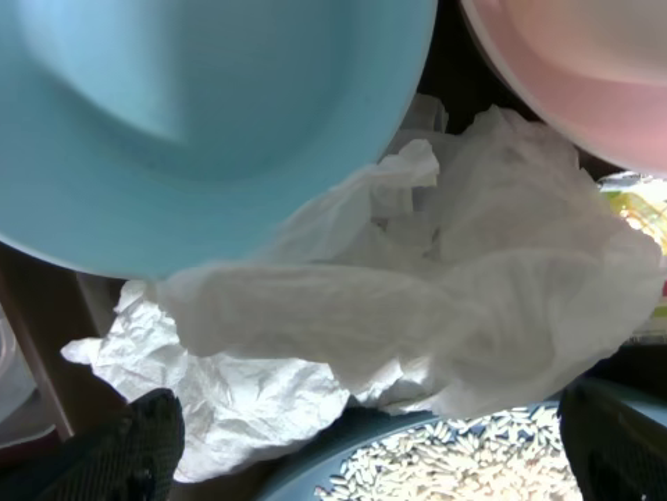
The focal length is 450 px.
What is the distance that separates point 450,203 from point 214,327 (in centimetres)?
6.0

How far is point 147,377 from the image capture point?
130mm

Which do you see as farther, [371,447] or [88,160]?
[371,447]

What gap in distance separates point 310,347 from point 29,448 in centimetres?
13.7

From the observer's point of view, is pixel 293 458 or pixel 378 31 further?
pixel 293 458

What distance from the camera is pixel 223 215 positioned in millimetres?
117

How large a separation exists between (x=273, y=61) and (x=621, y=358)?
0.485 ft

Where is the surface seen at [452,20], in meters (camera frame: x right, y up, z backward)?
(0.033, 0.065, -0.124)

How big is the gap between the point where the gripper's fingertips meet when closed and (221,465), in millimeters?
56

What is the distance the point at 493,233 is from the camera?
100 mm

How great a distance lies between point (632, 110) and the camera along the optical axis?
93mm

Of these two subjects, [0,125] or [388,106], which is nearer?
[388,106]

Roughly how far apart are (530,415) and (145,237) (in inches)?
5.20

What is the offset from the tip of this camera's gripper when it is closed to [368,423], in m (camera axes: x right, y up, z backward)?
(0.005, -0.024, -0.056)

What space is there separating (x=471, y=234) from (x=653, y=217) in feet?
0.228

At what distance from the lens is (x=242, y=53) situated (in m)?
0.131

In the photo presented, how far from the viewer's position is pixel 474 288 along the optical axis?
0.092 metres

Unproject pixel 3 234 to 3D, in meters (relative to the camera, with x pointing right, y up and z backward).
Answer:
(-0.072, 0.003, -0.104)

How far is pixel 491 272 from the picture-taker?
9.2cm

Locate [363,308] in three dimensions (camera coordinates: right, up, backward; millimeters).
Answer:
(6, -11, -86)

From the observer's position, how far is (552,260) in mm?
93

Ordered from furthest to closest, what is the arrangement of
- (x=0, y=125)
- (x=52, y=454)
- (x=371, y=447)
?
(x=371, y=447) → (x=0, y=125) → (x=52, y=454)

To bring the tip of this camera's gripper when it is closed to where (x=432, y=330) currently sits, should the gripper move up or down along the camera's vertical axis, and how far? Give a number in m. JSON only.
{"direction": "up", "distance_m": 0.018}

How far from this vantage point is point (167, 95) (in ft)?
0.447

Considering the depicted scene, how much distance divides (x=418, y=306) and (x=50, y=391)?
13.4 cm

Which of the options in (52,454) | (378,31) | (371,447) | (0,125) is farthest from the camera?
(371,447)

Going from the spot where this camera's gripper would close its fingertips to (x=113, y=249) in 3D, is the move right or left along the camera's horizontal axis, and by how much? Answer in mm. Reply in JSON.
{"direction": "left", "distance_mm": 57}
